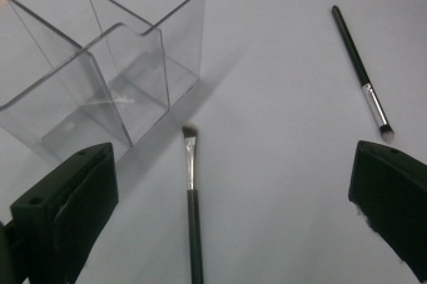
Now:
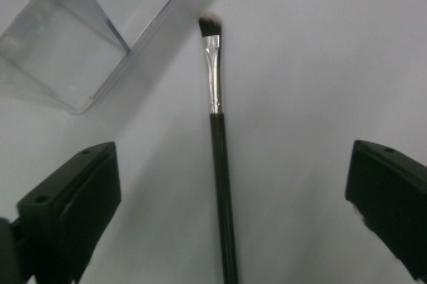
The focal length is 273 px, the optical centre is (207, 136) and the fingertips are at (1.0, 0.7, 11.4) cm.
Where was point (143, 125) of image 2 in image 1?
[136, 199]
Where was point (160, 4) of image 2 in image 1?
[156, 118]
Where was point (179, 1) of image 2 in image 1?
[169, 116]
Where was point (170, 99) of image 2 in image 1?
[158, 180]
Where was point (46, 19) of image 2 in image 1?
[78, 125]
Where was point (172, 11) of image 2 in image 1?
[163, 123]
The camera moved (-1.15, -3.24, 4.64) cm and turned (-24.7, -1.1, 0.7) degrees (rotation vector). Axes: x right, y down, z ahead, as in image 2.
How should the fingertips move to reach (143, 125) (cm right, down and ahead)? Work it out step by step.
In image 1: (136, 199)
Lens distortion: small
With the camera's turn undone = (136, 199) rotated by (24.7, 1.1, -0.7) degrees = (142, 80)
Shift in y = 80 - 125 = -45 px
Pixels from centre = 80 - 136 = -56 px
Depth = (focal length · move down - pixels from centre · move ahead) / shift = (273 · (-3.24) - (-56) · 4.64) / (-45) = (-884.52 - (-259.84)) / (-45) = -624.68 / (-45) = 13.9 cm
Right of the camera = (x - centre x) · depth / focal length = (143 - 207) · 13.9 / 273 = -3.3 cm
Down from the camera = (y - centre y) · depth / focal length = (125 - 136) · 13.9 / 273 = -0.6 cm
From the fingertips = (right, down, depth) - fingertips = (-3.3, -0.6, 13.9) - (1.0, 0.7, 11.4) = (-4.3, -1.3, 2.5) cm
If I closed now, would that point be between the fingertips? no
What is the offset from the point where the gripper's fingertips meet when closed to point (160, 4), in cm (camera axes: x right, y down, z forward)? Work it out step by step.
In image 1: (156, 118)
Lens distortion: small, but the point shifts too little to triangulate reliably
Depth by eye ≈ 13.9 cm
Right of the camera = (x - centre x) · depth / focal length = (160 - 207) · 13.9 / 273 = -2.4 cm
Down from the camera = (y - centre y) · depth / focal length = (4 - 136) · 13.9 / 273 = -6.7 cm
From the fingertips = (right, down, depth) - fingertips = (-2.4, -6.7, 13.9) - (1.0, 0.7, 11.4) = (-3.4, -7.4, 2.5) cm
If I closed now, would that point be between the fingertips? no
